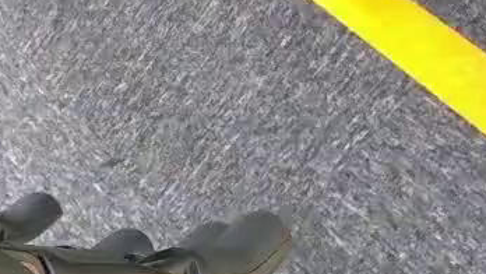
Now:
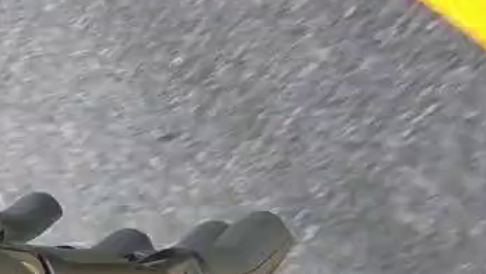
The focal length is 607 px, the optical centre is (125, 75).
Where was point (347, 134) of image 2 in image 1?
[282, 161]
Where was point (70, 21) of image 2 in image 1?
[17, 47]
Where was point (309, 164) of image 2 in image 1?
[246, 189]
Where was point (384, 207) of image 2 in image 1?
[318, 232]
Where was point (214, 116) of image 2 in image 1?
[155, 143]
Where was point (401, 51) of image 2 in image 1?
[332, 80]
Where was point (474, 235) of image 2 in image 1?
[402, 259]
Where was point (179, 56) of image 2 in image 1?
[123, 83]
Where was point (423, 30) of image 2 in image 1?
[353, 60]
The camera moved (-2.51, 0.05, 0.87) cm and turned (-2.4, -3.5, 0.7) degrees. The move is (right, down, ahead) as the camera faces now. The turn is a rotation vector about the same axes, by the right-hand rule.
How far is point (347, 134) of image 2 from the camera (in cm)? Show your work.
Same point in image 1: (282, 161)
Lens distortion: small
Without the rotation = (282, 161) rotated by (2.4, 3.5, -0.7) degrees = (322, 134)
Shift in x = 322 - 347 = -25 px
Pixels from centre = 322 - 125 = 197 px
Depth = (focal length * move right - pixels from centre * move ahead) / shift = (607 * (-2.51) - 197 * 0.87) / (-25) = (-1523.57 - 171.39) / (-25) = -1694.96 / (-25) = 67.8 cm
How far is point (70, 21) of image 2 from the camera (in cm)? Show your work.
Same point in image 1: (17, 47)
Lens distortion: small
Without the rotation = (17, 47) rotated by (2.4, 3.5, -0.7) degrees = (54, 23)
Shift in x = 54 - 70 = -16 px
Pixels from centre = 54 - 125 = -71 px
Depth = (focal length * move right - pixels from centre * move ahead) / shift = (607 * (-2.51) - (-71) * 0.87) / (-16) = (-1523.57 - (-61.77)) / (-16) = -1461.8 / (-16) = 91.4 cm
